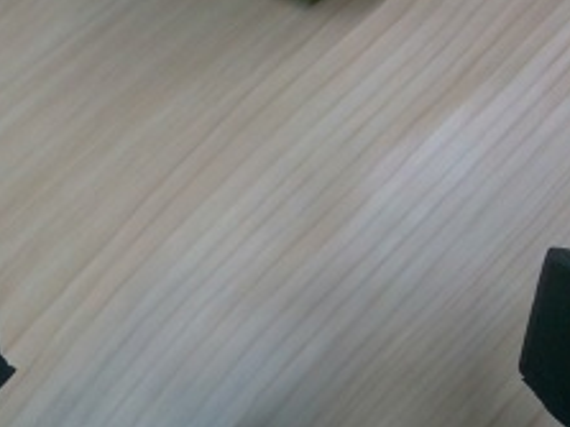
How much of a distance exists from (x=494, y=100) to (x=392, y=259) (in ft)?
0.172

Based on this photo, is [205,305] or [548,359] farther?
[205,305]

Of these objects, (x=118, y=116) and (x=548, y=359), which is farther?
(x=118, y=116)

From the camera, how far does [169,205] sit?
6.41 inches

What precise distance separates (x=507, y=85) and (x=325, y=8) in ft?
0.211

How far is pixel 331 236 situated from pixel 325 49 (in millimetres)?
66

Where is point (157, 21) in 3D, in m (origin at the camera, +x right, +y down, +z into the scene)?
(-0.048, -0.072, 0.207)

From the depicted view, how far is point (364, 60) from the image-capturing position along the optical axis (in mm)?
175

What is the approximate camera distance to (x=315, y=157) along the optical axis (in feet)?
0.525

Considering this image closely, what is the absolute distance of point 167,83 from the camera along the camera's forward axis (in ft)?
0.622

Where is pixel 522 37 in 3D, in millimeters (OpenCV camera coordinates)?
(64, -48, 165)

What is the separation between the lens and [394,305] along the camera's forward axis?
0.134 metres

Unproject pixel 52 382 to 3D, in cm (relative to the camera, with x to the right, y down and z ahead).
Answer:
(-6.3, 4.6, 14.2)

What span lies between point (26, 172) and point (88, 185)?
0.091 ft

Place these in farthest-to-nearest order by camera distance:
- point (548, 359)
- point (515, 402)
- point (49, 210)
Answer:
point (49, 210)
point (515, 402)
point (548, 359)

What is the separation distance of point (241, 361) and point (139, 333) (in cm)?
3.0

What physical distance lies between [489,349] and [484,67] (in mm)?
79

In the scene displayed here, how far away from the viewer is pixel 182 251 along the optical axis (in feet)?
0.505

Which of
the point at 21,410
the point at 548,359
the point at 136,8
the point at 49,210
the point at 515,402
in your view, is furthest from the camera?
the point at 136,8

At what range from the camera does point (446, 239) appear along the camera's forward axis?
139 mm

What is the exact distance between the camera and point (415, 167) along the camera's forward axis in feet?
0.496

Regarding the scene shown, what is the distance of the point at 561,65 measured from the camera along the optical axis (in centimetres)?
15.8

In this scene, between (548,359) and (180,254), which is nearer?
(548,359)
